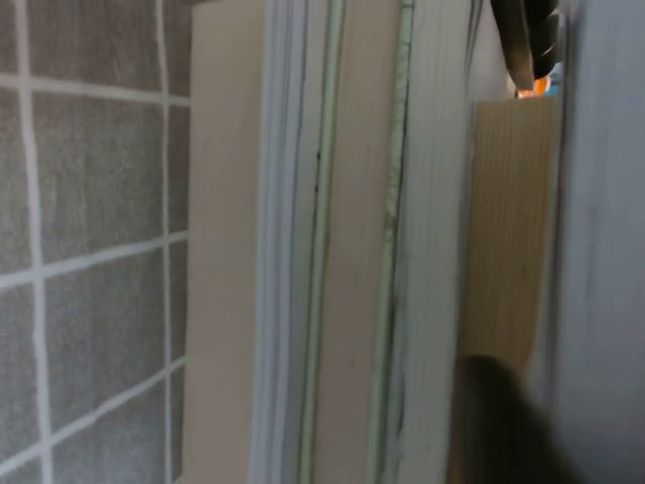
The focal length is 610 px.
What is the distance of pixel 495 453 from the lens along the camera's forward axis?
0.079m

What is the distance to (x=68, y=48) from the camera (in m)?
0.153

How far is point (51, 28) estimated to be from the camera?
14.9 cm

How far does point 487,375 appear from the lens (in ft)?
0.332

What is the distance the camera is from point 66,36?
15.3cm

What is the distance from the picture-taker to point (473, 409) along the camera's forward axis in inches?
3.60

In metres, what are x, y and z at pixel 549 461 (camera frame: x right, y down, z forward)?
(0.029, 0.027, 0.077)

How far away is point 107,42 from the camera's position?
0.544 ft

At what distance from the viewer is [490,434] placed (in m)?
0.084

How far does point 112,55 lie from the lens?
0.167 m
